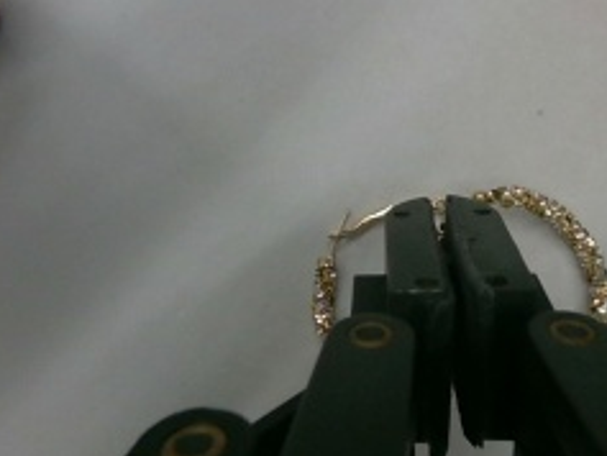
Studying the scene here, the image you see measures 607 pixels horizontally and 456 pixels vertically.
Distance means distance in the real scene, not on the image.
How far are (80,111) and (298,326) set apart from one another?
0.238 ft

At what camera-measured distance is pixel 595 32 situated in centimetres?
12.7

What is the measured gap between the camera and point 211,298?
0.125 metres

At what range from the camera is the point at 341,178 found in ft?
0.418

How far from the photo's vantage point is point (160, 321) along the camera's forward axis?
4.94 inches

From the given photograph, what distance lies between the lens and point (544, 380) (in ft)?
0.204

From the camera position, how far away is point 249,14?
139 millimetres

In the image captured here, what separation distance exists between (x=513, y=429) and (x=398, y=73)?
87mm

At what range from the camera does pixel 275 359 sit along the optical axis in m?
0.120

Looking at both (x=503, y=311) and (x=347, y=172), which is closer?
(x=503, y=311)

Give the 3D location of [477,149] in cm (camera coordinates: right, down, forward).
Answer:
(4.1, -1.8, 12.5)

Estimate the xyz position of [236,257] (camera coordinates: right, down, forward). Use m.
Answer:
(-0.014, 0.006, 0.126)

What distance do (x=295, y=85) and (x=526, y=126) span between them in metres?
0.056

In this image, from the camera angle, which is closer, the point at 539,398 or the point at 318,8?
the point at 539,398

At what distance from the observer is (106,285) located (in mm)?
129

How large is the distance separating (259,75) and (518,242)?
0.237 ft
